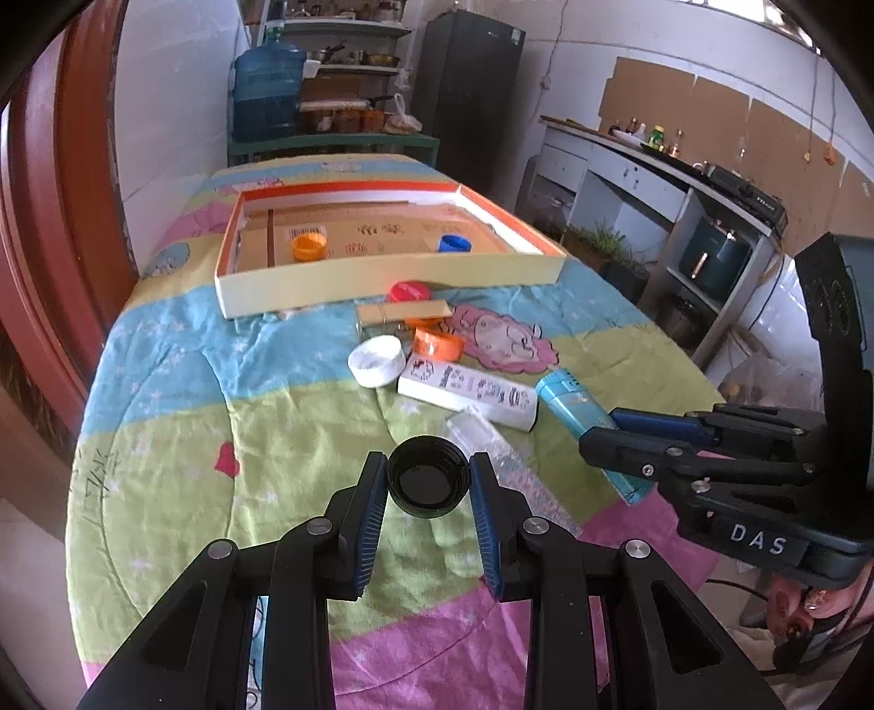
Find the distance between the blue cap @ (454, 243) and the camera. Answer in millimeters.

The camera sees the blue cap @ (454, 243) at a depth of 319 millimeters.

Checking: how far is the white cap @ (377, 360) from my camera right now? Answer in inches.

The white cap @ (377, 360) has a depth from the camera of 7.2 inches.

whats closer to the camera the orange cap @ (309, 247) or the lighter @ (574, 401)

Between the orange cap @ (309, 247) and the lighter @ (574, 401), the one more in the foreground is the lighter.

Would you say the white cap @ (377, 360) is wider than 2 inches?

no

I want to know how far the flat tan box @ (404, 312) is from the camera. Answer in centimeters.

The camera sees the flat tan box @ (404, 312) at a depth of 20.9 centimeters.

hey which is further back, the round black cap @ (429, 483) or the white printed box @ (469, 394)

Of the round black cap @ (429, 483) and the white printed box @ (469, 394), the one with the larger depth is the white printed box.

